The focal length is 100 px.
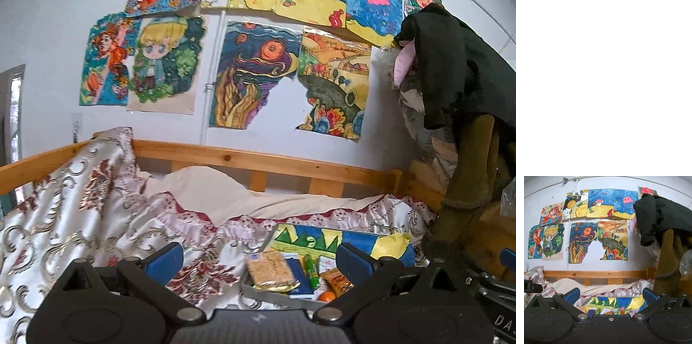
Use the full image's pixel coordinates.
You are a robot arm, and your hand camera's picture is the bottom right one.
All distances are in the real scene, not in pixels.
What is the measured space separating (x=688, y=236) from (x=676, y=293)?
0.290 metres

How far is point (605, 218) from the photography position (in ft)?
2.678

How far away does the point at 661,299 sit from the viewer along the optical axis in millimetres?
72

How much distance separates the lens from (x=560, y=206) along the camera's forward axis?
0.810 metres

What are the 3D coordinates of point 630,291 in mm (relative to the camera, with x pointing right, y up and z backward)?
(149, -215, -623)

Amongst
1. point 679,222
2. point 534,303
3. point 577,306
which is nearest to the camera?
point 534,303

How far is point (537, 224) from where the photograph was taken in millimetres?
818

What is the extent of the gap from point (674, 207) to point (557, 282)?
94.9 centimetres

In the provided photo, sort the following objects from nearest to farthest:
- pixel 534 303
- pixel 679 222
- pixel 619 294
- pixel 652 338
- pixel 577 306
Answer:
pixel 652 338, pixel 534 303, pixel 679 222, pixel 577 306, pixel 619 294

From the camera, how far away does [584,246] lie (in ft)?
2.688

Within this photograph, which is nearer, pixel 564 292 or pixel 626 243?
pixel 564 292

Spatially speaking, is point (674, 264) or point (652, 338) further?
point (674, 264)

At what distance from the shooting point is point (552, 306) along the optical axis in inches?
2.89

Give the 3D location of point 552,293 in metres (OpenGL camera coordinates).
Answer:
(-0.393, -0.226, -0.574)

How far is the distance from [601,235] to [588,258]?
234mm

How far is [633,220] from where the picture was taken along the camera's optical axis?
1.967ft

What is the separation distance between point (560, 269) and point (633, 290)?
26.12 inches

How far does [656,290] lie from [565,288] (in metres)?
0.611

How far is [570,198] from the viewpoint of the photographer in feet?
2.644

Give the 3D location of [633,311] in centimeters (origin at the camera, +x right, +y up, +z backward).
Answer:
(11.1, -22.4, -36.7)

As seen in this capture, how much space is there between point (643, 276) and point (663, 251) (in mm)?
411

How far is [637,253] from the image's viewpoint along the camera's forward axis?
2.672 feet

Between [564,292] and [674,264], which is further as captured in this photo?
[564,292]
